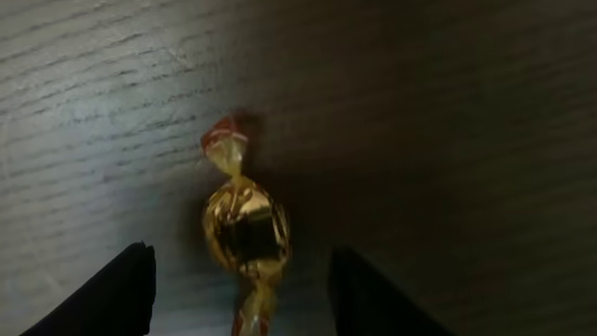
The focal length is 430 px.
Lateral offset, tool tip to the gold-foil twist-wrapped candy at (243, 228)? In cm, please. 0.1 left
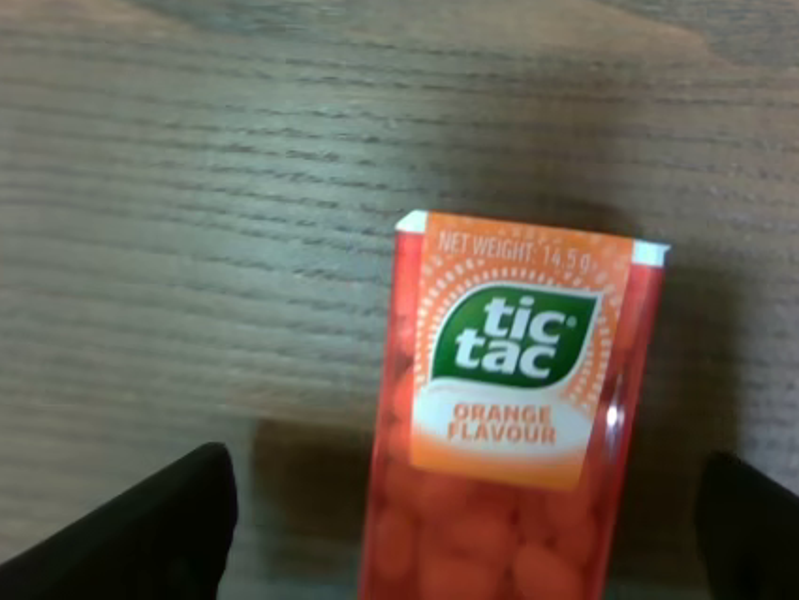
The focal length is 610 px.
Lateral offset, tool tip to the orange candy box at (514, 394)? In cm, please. 0.8 right
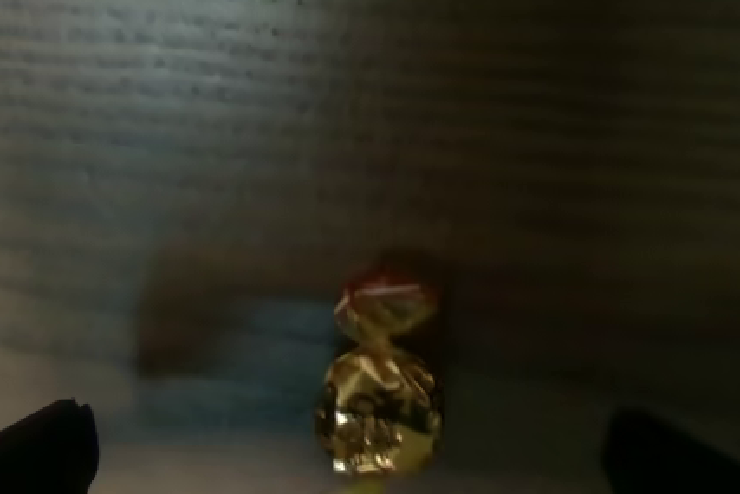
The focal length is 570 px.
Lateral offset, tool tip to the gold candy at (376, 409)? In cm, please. 0.3 right
